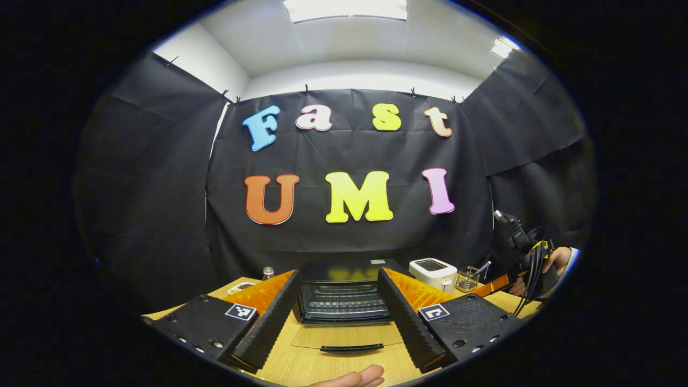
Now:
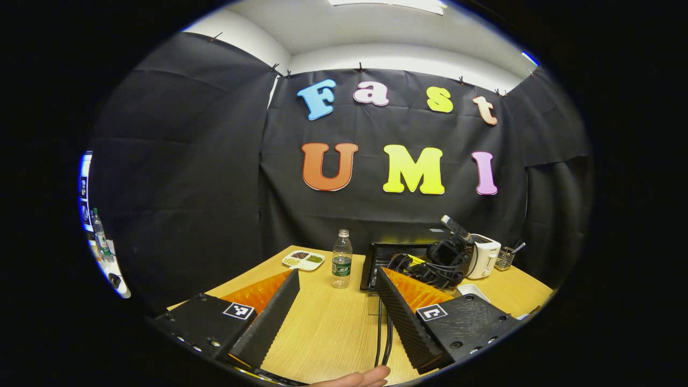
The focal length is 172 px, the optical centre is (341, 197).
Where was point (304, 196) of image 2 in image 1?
[249, 231]
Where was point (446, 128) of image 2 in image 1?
[394, 147]
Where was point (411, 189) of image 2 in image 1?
[356, 217]
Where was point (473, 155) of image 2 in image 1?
[423, 173]
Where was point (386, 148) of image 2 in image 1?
[327, 177]
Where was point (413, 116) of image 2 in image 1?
[357, 138]
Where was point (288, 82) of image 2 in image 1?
[236, 110]
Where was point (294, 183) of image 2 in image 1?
[239, 217]
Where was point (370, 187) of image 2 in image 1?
[312, 218]
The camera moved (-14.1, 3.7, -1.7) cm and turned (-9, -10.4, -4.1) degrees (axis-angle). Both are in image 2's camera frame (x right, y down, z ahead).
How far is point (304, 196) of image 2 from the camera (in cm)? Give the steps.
In image 1: (249, 231)
Lens distortion: too large to triangulate
Depth by eye ~ 89.8 cm
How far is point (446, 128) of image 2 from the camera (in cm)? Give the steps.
In image 1: (394, 147)
Lens distortion: too large to triangulate
Depth by eye ~ 79.5 cm
